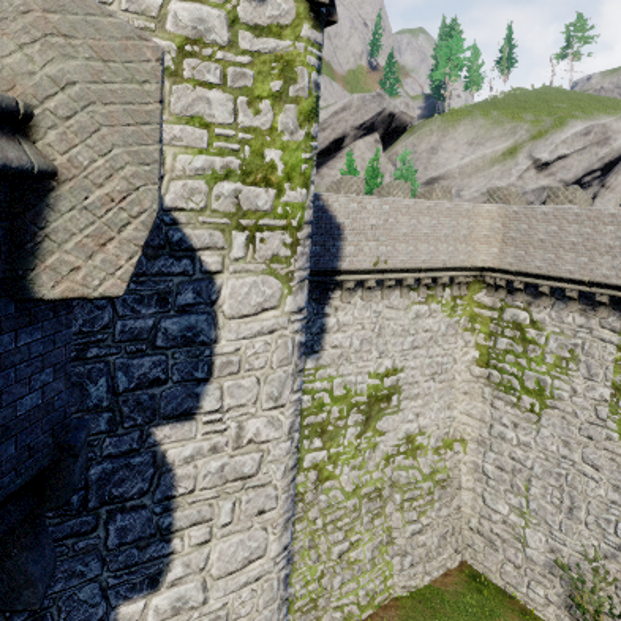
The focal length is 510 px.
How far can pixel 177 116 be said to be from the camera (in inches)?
216

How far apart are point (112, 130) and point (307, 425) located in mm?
16630

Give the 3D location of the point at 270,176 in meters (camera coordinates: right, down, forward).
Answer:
(-0.54, -1.76, 6.41)

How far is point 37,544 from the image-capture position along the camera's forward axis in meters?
4.09

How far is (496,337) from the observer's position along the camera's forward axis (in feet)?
74.9

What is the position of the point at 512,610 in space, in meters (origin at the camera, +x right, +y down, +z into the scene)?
(7.59, 11.53, 22.38)

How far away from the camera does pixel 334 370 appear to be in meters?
19.2

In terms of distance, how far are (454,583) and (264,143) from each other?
2229cm

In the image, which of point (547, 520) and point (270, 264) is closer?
point (270, 264)

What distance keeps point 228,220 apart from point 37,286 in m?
3.30

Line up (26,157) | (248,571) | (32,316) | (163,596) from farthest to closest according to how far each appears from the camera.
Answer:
(248,571) → (163,596) → (32,316) → (26,157)

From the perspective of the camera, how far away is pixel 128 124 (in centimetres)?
324

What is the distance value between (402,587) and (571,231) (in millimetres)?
15191

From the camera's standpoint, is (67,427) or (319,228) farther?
(319,228)

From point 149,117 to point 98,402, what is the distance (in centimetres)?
357

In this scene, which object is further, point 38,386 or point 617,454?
point 617,454

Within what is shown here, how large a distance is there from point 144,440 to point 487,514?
70.2ft

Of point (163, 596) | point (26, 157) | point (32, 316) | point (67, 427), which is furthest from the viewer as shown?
point (163, 596)

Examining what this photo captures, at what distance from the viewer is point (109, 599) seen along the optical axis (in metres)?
6.23

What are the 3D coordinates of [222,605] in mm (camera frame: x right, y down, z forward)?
(-1288, 4051, 7322)

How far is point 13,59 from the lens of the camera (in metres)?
2.74

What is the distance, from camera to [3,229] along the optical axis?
9.45ft

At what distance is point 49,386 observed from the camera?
3.57 metres
